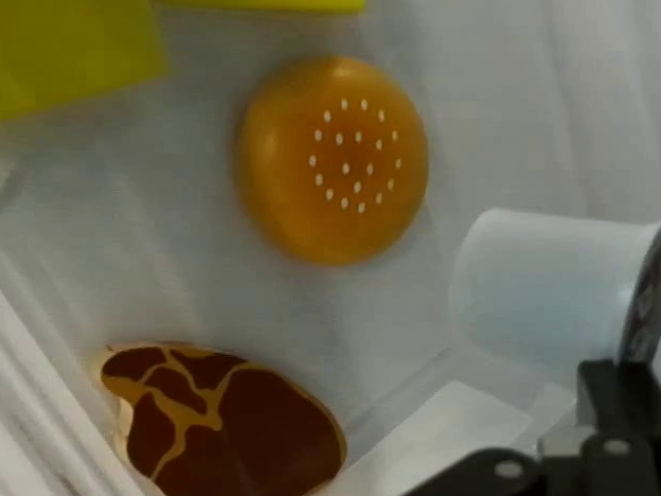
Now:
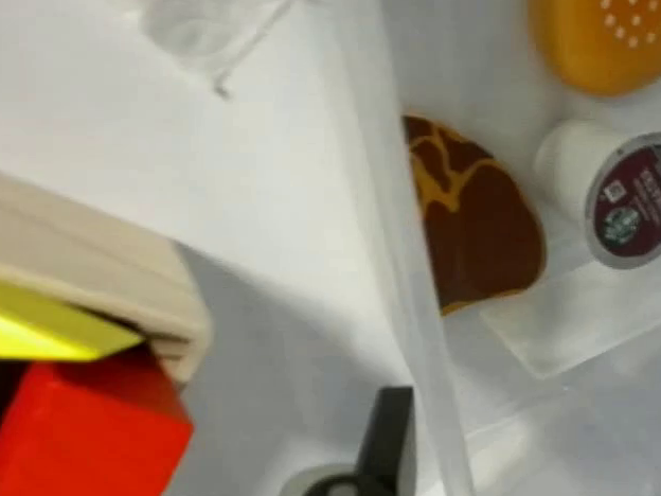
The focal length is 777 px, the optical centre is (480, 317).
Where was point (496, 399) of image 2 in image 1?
out of view
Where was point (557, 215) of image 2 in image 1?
[344, 393]
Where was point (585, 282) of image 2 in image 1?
[397, 448]
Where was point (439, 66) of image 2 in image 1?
[158, 285]
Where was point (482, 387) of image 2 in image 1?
out of view
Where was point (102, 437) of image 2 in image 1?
out of view
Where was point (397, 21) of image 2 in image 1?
[93, 255]
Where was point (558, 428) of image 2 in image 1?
out of view
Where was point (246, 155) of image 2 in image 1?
out of view
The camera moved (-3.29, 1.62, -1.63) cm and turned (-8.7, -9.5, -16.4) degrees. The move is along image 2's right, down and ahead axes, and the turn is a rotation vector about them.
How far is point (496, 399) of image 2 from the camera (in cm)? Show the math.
Match in image 1: out of view, so can't triangulate
Depth by eye ≈ 35.5 cm
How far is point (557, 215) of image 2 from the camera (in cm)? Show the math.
Match in image 1: (344, 393)
Lens distortion: small
Corrected for the turn = (344, 393) rotated by (8.7, 9.5, 16.4) degrees = (474, 253)
Disparity in x = 474 - 557 = -83 px
Pixels from centre = 474 - 480 = -6 px
Depth = (focal length * move right - pixels from centre * move ahead) / disparity = (777 * (-3.29) - (-6) * (-1.63)) / (-83) = (-2556.33 - 9.78) / (-83) = -2566.11 / (-83) = 30.9 cm
